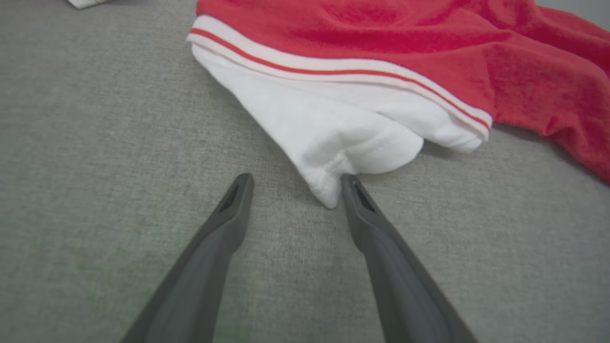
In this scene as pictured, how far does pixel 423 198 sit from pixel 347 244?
0.046 metres

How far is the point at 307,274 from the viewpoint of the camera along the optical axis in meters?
0.090

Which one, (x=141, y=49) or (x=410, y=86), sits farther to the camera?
(x=141, y=49)

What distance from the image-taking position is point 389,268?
64 mm

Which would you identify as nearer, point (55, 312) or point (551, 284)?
point (55, 312)

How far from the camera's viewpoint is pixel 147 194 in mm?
96

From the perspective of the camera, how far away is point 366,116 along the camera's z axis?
0.317 ft

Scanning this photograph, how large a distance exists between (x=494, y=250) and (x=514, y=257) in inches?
0.42

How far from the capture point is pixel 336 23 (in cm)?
13.3

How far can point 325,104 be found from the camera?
0.097 meters

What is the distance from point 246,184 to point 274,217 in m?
0.019

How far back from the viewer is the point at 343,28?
0.432 ft

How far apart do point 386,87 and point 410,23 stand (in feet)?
0.294

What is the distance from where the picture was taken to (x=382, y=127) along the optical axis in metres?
0.098

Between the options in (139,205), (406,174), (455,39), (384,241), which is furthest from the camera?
(455,39)

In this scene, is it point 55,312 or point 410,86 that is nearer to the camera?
point 55,312

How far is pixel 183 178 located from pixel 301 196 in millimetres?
52

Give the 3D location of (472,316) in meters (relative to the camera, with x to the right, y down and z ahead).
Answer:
(0.068, 0.061, 0.091)

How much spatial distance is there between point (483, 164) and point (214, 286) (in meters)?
0.142

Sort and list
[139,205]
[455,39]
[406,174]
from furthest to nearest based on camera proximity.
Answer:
[455,39]
[406,174]
[139,205]

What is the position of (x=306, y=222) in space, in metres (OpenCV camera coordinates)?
(0.001, 0.025, 0.099)

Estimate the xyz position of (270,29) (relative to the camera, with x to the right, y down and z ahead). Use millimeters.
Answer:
(-19, -76, 131)

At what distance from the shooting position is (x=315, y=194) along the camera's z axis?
0.331 ft
